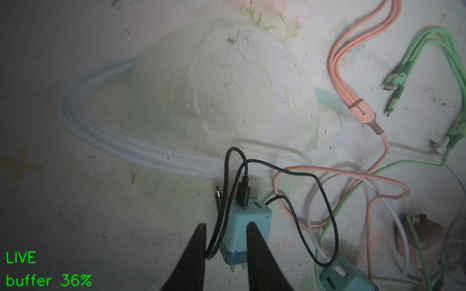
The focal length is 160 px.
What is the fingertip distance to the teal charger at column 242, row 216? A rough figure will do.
45 mm

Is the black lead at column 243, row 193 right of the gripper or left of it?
right

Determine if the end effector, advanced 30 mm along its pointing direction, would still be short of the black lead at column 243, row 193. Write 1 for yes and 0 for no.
1

